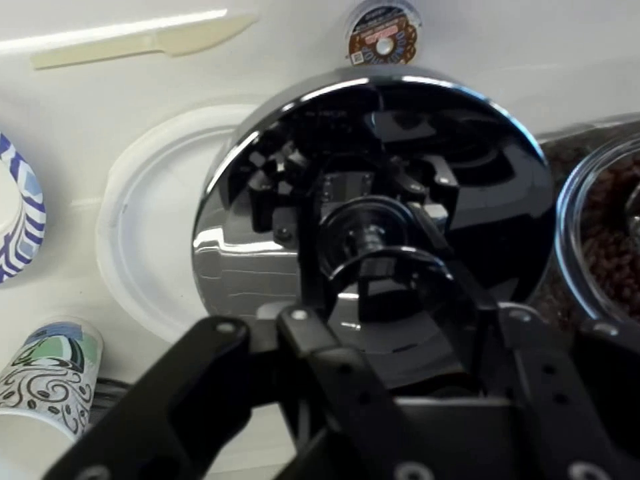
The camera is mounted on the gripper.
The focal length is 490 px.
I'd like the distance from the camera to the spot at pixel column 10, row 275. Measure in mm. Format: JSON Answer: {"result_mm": 341}
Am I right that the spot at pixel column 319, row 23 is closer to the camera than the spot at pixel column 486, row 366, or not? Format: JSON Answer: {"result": false}
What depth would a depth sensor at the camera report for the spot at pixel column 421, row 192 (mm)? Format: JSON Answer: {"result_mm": 173}
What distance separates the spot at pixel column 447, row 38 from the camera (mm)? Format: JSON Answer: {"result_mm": 332}
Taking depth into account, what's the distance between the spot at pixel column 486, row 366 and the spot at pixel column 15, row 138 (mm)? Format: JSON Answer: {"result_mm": 340}
